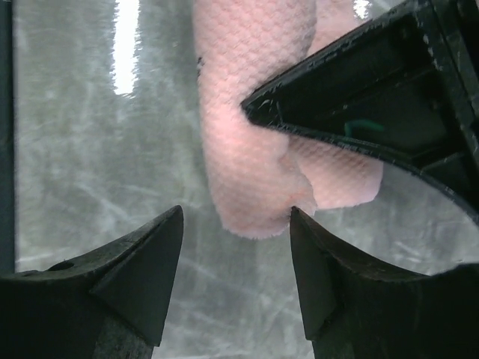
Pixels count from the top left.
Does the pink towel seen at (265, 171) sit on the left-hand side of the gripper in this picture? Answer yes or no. no
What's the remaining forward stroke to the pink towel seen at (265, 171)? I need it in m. 0.017 m
